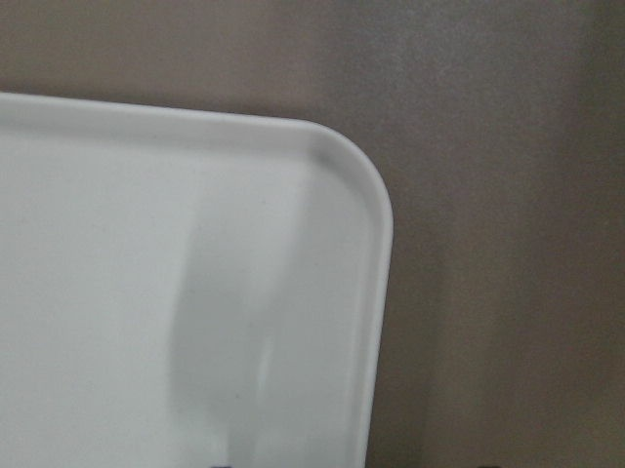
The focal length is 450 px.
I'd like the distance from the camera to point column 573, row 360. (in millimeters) 145 mm.
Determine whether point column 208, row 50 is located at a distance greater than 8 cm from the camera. Yes.
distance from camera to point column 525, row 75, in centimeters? 14.8 cm.
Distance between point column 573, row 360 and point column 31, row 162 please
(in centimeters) 20.0 cm.
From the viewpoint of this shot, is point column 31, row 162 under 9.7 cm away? No.
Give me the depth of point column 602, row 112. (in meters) 0.145 m.
